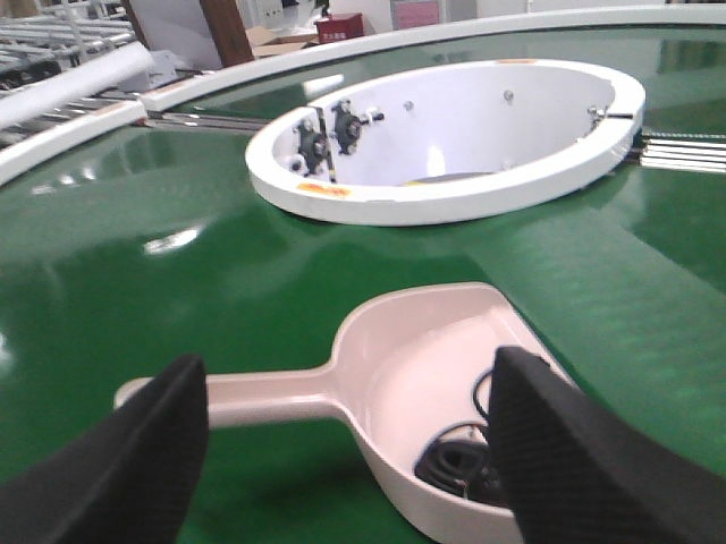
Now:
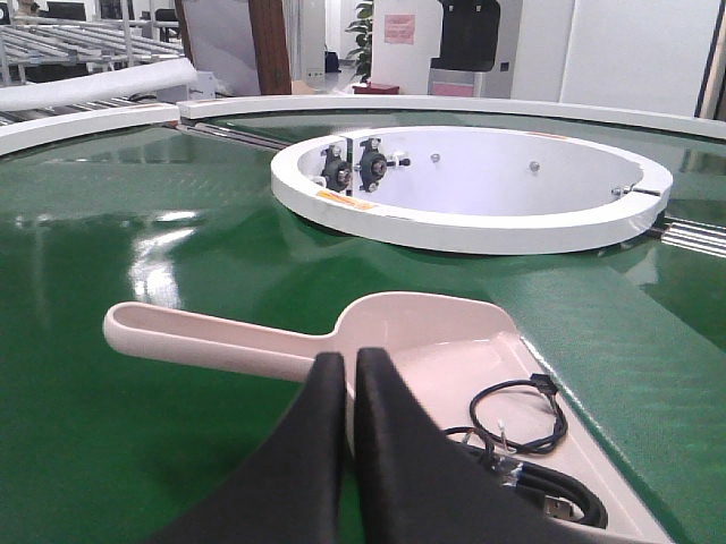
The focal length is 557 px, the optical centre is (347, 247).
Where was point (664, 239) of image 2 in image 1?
[643, 161]
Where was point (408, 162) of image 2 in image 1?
[382, 116]
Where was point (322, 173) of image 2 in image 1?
[299, 151]
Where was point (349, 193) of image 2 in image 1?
[330, 162]
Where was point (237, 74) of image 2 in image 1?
[193, 46]
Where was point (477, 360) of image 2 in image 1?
[474, 342]
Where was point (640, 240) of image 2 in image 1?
[620, 167]
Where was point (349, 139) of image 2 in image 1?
[319, 109]
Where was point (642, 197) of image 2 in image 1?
[616, 124]
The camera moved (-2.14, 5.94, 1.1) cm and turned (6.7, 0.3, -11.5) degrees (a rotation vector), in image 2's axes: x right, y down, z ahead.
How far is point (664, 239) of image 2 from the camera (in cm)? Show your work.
Same point in image 1: (643, 161)
Lens distortion: small
Corrected for the turn = (643, 161) rotated by (-6.7, -0.3, 11.5) degrees = (642, 286)
Parallax in y = 286 - 239 = 47 px
Pixels from centre = 286 - 247 = 39 px
Depth = (focal length × move down - pixels from centre × move ahead) / parallax = (557 × 5.94 - 39 × 1.1) / 47 = (3308.58 - 42.9) / 47 = 3265.68 / 47 = 69.5 cm
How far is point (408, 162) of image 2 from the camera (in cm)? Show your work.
Same point in image 1: (382, 116)
Lens distortion: small
Corrected for the turn = (382, 116) rotated by (-6.7, -0.3, 11.5) degrees = (397, 192)
Parallax in y = 192 - 162 = 30 px
Pixels from centre = 192 - 247 = -55 px
Depth = (focal length × move down - pixels from centre × move ahead) / parallax = (557 × 5.94 - (-55) × 1.1) / 30 = (3308.58 - (-60.5)) / 30 = 3369.08 / 30 = 112.3 cm
